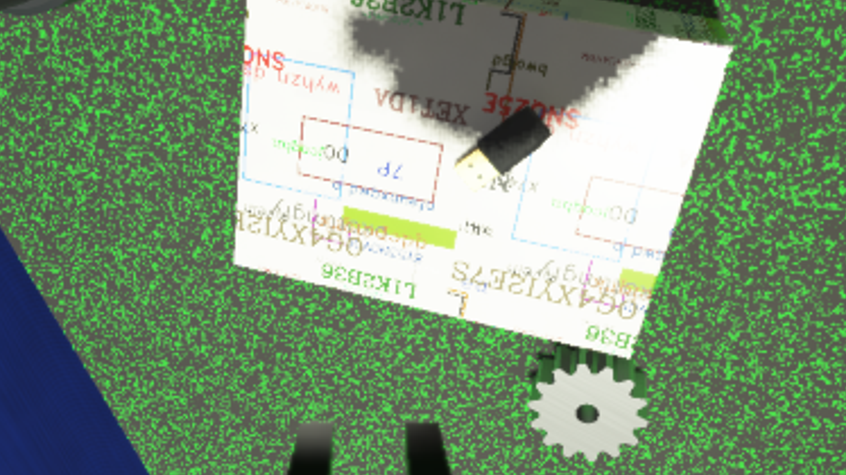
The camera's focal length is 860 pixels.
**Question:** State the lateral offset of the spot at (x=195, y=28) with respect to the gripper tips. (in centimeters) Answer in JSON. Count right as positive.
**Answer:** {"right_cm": -7.4}

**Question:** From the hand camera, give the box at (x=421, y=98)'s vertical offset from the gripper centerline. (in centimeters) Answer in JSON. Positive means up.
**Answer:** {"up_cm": 2.5}

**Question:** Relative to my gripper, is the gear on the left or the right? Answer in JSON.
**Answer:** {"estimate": "right"}

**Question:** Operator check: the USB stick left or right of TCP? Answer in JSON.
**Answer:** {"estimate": "right"}

